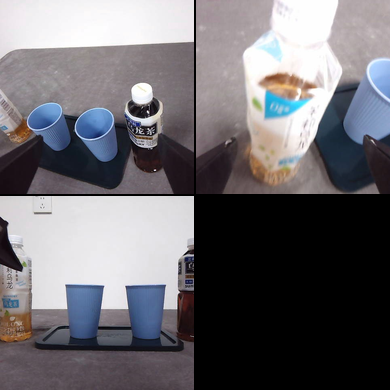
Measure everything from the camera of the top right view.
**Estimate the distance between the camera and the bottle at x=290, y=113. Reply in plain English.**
10.8 cm or so.

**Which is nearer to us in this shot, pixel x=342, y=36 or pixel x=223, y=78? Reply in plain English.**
Going with pixel x=223, y=78.

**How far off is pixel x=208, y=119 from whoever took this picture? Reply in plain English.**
Maybe 27.2 cm.

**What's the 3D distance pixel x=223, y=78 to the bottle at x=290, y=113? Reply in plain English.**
Looks like 24.9 cm.

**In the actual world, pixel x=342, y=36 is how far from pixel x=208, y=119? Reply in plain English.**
It's about 37.5 cm.

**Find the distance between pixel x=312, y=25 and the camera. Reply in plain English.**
It's about 8.4 cm away.

